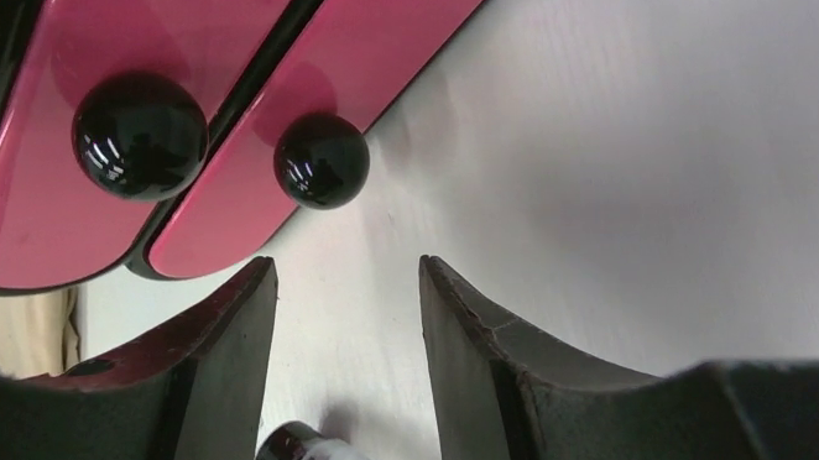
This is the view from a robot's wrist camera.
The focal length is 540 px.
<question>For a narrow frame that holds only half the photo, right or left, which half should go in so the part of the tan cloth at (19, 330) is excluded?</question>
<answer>Right.</answer>
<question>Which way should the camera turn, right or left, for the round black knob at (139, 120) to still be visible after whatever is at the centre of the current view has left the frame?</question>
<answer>Left.</answer>
